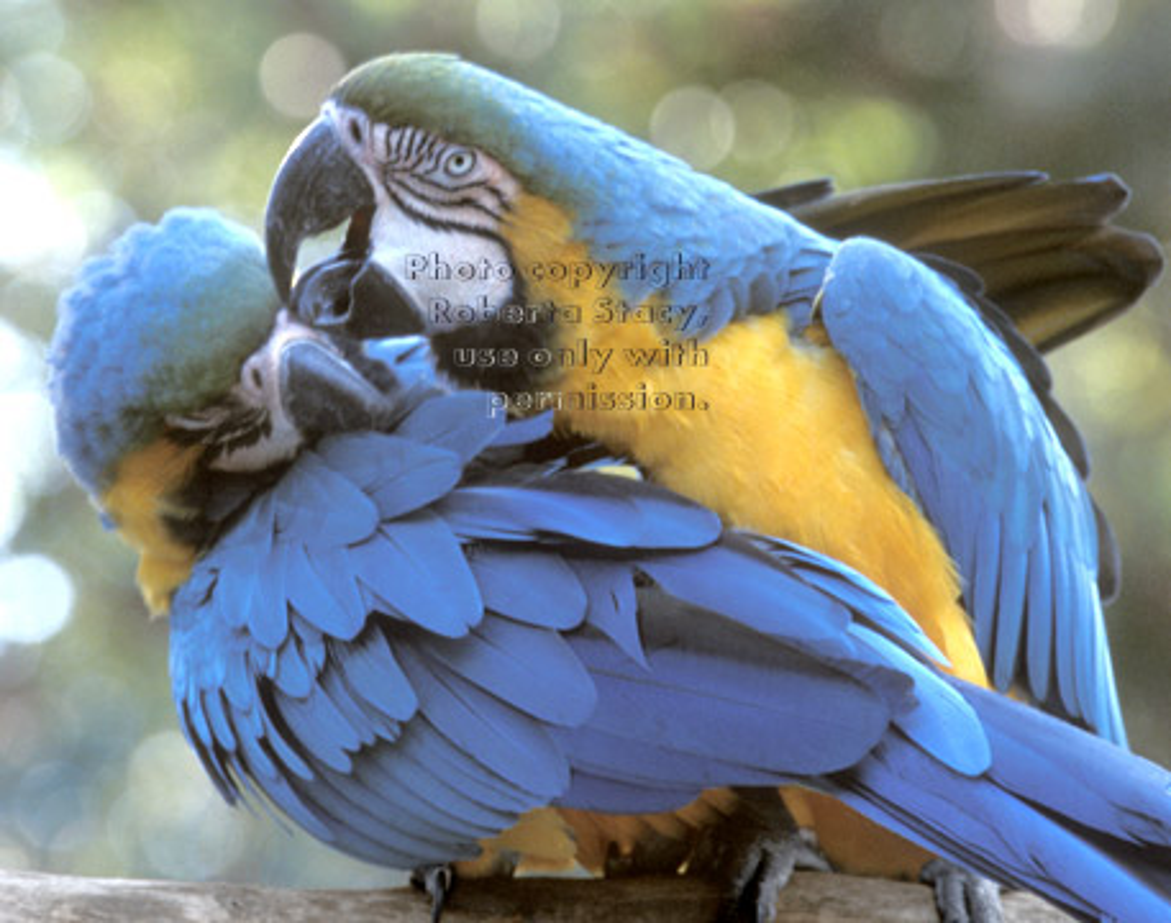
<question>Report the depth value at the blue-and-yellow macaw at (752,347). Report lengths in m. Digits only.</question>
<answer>0.882</answer>
